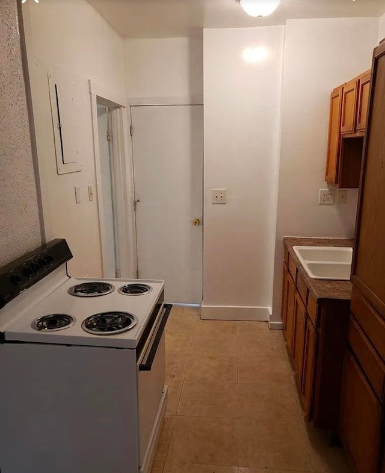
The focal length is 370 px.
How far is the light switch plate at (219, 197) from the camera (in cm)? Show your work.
Edges: (219, 188), (219, 204)
True size: about 13.7 cm
Size in pixels = 204 - 188 = 16 px
Distance from the camera = focal length * true size / size in pixels = 370 * 13.7 / 16 = 316.8 cm
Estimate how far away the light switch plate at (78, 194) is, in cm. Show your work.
Edges: (76, 186), (78, 203)
True size: about 11.1 cm
Size in pixels = sqrt((78 - 76)^2 + (203 - 186)^2) = 17 px
Distance from the camera = focal length * true size / size in pixels = 370 * 11.1 / 17 = 241.6 cm
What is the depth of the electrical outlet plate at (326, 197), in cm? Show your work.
Edges: (318, 197), (334, 197)
True size: about 13.4 cm
Size in pixels = 334 - 318 = 16 px
Distance from the camera = focal length * true size / size in pixels = 370 * 13.4 / 16 = 309.9 cm
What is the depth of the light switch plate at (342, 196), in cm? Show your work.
Edges: (343, 189), (342, 204)
True size: about 12.0 cm
Size in pixels = sqrt((343 - 342)^2 + (204 - 189)^2) = 15 px
Distance from the camera = focal length * true size / size in pixels = 370 * 12.0 / 15 = 296.0 cm
